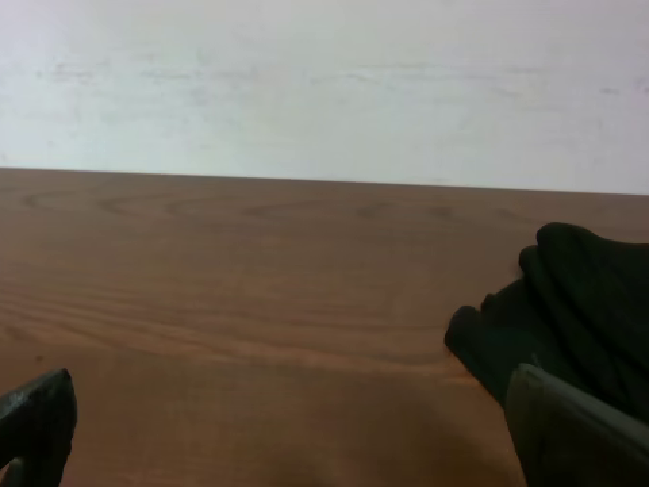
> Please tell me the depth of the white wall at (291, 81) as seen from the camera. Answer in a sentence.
In this image, the depth of the white wall at (291, 81) is roughly 0.544 m.
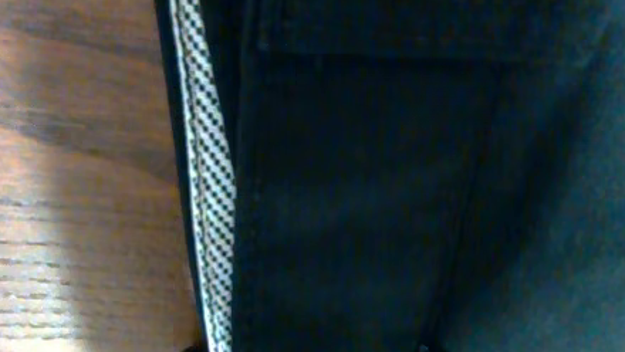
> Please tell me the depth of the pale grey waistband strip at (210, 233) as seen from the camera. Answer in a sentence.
In this image, the depth of the pale grey waistband strip at (210, 233) is roughly 0.083 m.
